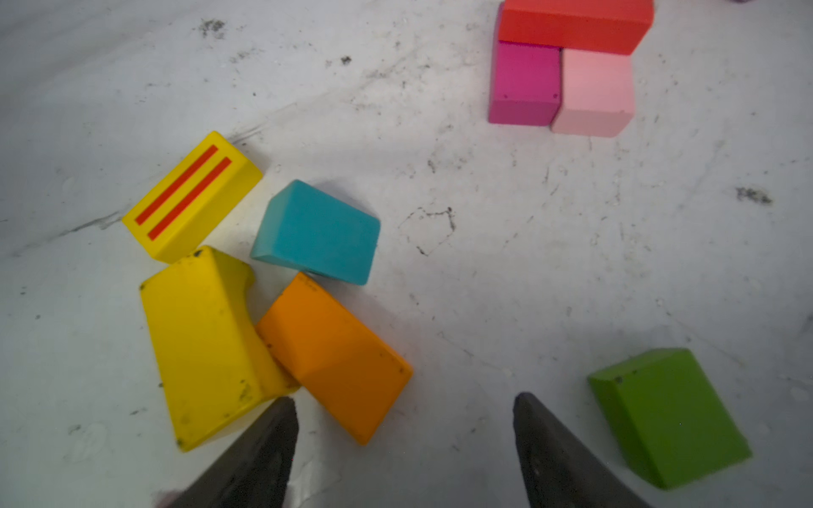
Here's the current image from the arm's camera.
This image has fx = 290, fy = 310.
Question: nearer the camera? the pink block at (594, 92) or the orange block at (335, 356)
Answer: orange block

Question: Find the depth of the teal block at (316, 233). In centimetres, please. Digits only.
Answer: 11.5

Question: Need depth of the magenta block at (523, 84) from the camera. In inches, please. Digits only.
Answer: 5.1

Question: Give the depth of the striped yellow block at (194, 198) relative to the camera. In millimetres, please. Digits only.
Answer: 130

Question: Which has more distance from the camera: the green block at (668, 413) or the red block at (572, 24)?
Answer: red block

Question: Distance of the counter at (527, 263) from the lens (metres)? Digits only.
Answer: 0.121

